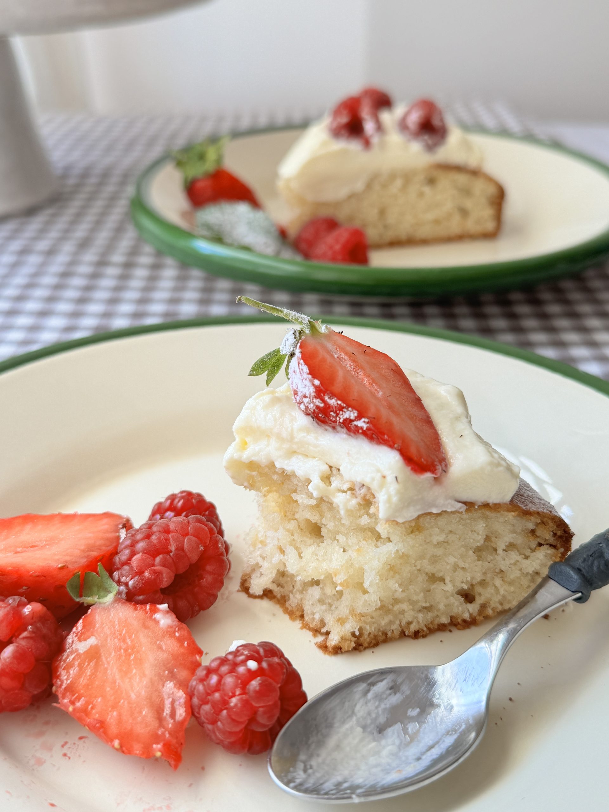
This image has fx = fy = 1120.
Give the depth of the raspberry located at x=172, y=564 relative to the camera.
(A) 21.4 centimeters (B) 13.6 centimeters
A

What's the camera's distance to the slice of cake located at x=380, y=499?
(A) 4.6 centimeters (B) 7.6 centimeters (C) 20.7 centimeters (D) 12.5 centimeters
C

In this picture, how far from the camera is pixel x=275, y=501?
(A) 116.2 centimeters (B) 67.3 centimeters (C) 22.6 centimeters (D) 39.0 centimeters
C

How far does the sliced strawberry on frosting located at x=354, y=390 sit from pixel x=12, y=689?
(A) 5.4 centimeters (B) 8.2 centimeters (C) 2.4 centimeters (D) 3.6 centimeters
B

